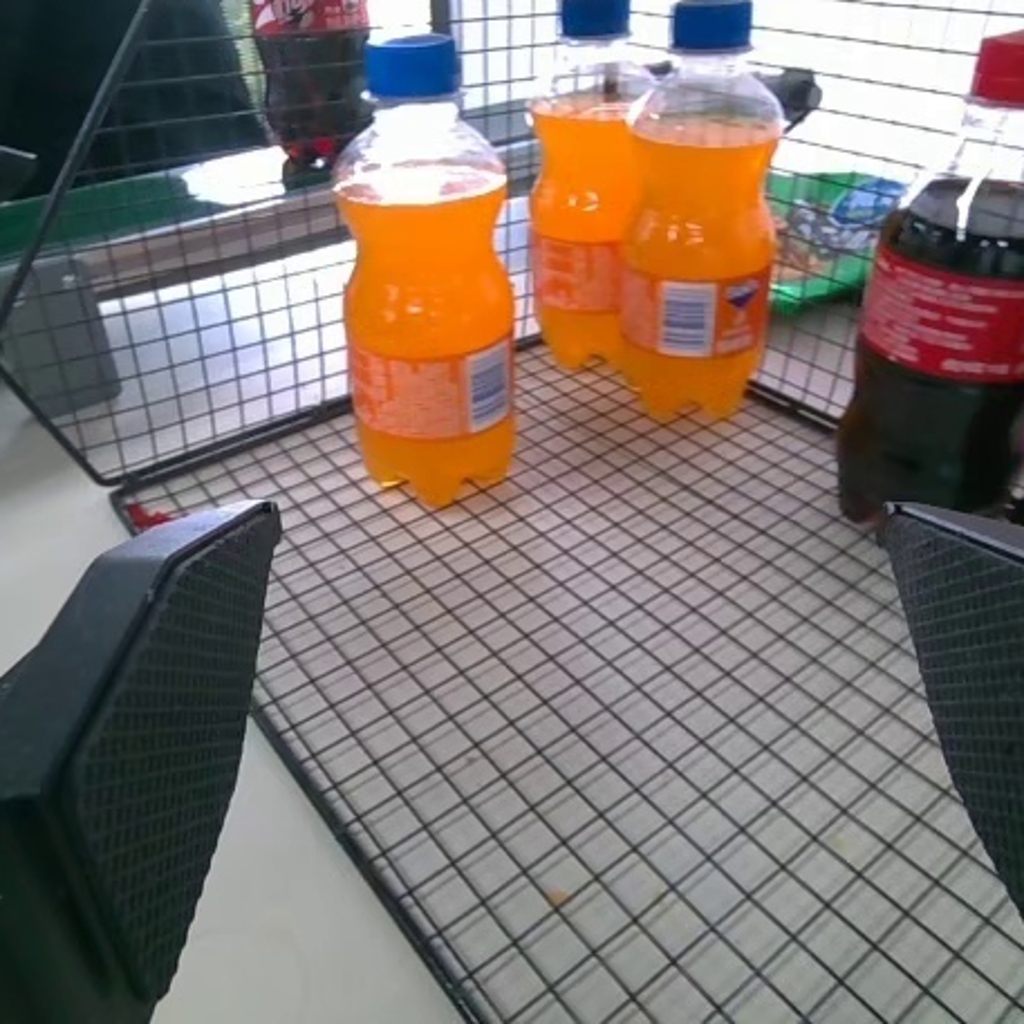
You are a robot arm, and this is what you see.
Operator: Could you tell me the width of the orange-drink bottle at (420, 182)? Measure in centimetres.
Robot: 5.1 centimeters
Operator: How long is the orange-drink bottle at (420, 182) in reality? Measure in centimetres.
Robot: 15.9 centimeters
